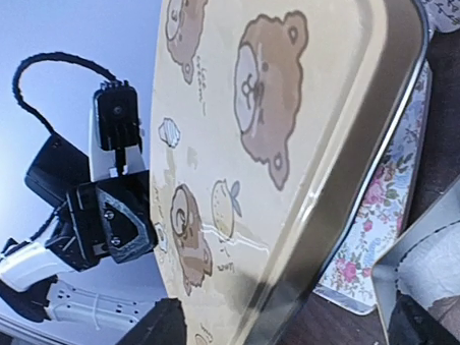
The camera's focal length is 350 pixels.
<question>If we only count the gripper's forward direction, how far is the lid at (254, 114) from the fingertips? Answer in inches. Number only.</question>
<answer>0.8</answer>
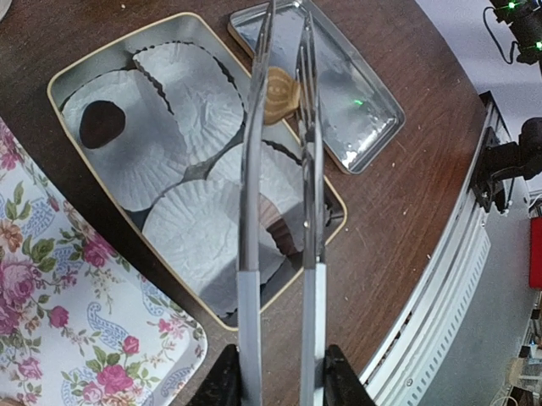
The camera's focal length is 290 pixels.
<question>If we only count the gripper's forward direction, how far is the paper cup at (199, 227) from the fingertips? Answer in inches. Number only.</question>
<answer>4.3</answer>
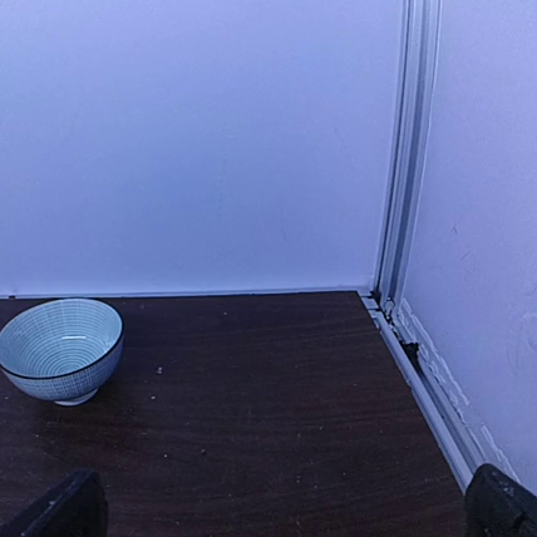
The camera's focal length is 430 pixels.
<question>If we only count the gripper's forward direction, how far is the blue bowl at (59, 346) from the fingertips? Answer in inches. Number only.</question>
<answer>8.8</answer>
